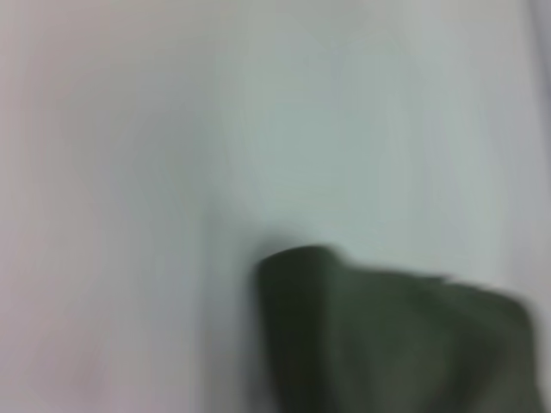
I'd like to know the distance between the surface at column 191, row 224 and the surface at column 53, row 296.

Approximately 7.2 centimeters.

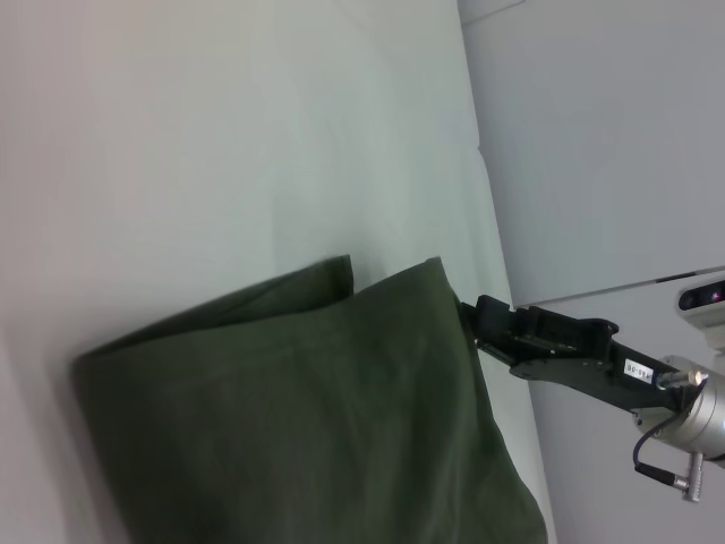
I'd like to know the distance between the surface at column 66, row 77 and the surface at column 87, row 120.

Approximately 1.6 centimeters.

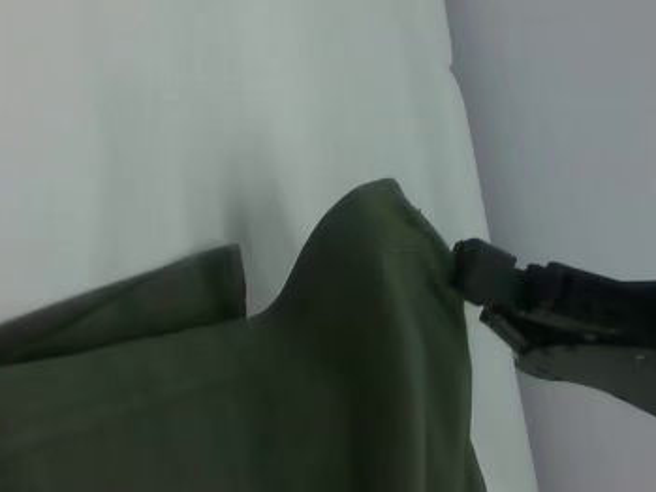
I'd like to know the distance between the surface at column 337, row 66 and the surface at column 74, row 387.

Approximately 35.6 centimeters.

